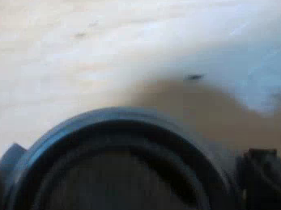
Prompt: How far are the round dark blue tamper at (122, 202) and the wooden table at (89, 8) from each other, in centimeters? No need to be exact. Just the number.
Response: 8

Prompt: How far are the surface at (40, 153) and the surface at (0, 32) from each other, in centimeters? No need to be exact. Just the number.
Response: 8

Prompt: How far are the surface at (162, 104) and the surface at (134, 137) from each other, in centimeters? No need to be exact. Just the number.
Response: 4

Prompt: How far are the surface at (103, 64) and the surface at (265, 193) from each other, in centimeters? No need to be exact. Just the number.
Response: 8

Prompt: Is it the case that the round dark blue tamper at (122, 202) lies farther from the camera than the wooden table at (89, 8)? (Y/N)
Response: N

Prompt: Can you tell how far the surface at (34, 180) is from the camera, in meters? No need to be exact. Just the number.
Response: 0.12

